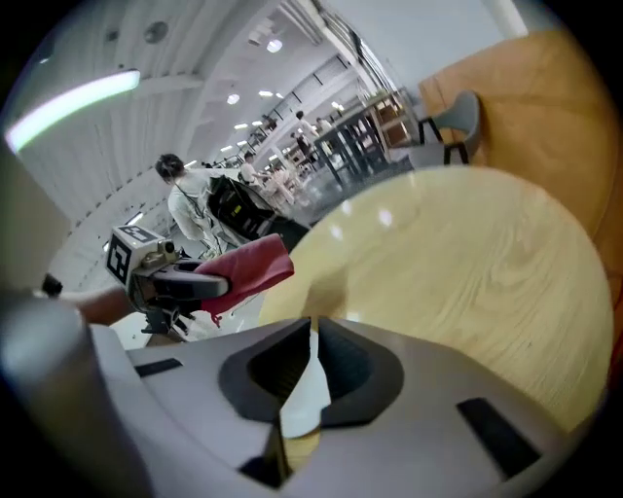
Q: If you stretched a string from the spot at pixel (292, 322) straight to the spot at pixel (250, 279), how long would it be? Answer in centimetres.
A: 11.5
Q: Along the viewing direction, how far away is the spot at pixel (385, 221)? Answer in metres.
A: 0.279
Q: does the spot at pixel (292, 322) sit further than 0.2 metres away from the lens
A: no
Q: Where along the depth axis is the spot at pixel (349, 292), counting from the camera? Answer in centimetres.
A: 22.2
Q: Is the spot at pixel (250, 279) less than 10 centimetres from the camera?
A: no
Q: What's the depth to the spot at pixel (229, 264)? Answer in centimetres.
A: 18.2
